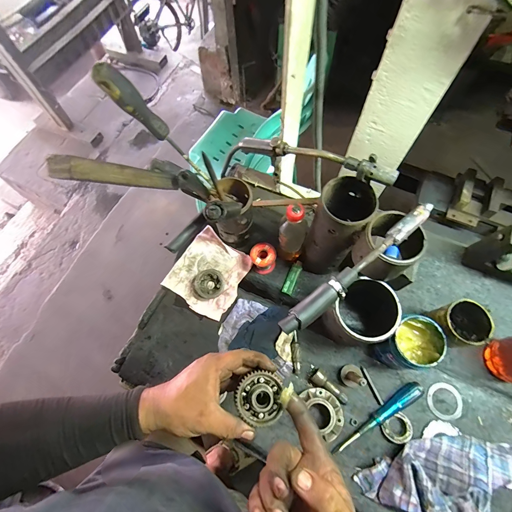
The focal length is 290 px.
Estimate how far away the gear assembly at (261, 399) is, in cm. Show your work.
Opposite edges: (258, 370), (258, 427)
True size ≈ 6.9 cm
Size in pixels = 427 - 370 = 57 px
Depth = focal length × true size / size in pixels = 290 × 6.9 / 57 = 35.1 cm
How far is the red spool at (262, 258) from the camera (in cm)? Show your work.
Opposite edges: (262, 242), (262, 274)
True size ≈ 7.1 cm
Size in pixels = 274 - 242 = 32 px
Depth = focal length × true size / size in pixels = 290 × 7.1 / 32 = 64.3 cm
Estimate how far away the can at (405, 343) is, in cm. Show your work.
Opposite edges: (369, 348), (447, 348)
True size ≈ 14.3 cm
Size in pixels = 447 - 369 = 78 px
Depth = focal length × true size / size in pixels = 290 × 14.3 / 78 = 53.2 cm
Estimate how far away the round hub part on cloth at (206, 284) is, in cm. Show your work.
Opposite edges: (191, 284), (224, 284)
True size ≈ 7.2 cm
Size in pixels = 224 - 191 = 33 px
Depth = focal length × true size / size in pixels = 290 × 7.2 / 33 = 63.3 cm
